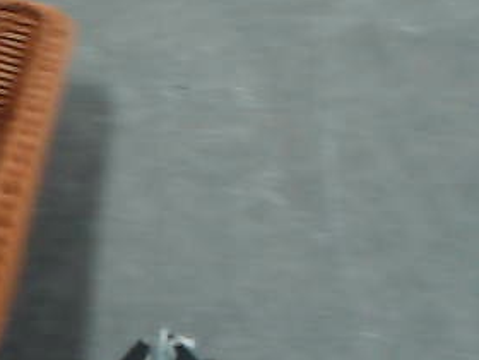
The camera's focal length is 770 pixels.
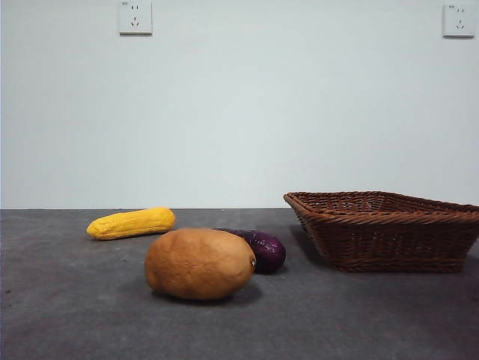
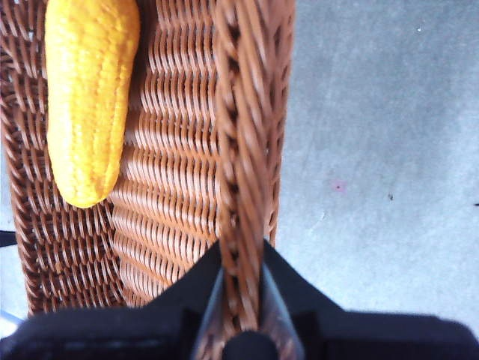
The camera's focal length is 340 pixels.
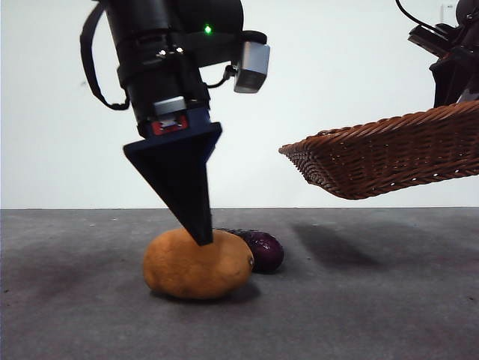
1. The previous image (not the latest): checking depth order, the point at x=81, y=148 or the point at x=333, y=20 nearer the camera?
point at x=81, y=148
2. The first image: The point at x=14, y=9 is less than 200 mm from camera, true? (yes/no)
No.
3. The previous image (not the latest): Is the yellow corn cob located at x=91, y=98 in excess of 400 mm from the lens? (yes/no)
No.
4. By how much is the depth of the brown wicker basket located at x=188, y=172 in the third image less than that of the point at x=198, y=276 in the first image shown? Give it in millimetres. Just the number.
149
